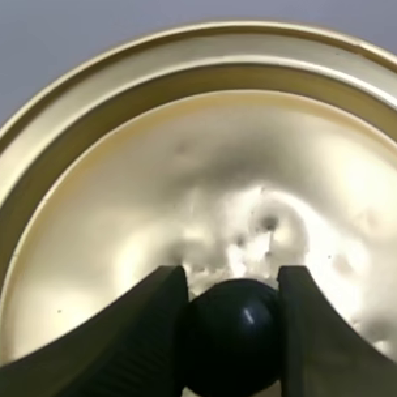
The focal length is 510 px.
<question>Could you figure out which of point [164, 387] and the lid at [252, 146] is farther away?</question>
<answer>The lid at [252, 146]</answer>
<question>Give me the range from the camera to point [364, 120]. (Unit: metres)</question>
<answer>About 0.146 metres</answer>
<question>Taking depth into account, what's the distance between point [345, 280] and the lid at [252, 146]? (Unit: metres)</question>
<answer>About 0.047 metres</answer>
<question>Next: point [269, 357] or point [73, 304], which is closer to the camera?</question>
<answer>Point [269, 357]</answer>
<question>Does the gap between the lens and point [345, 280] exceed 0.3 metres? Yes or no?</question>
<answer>No</answer>
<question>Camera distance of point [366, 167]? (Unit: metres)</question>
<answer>About 0.145 metres</answer>
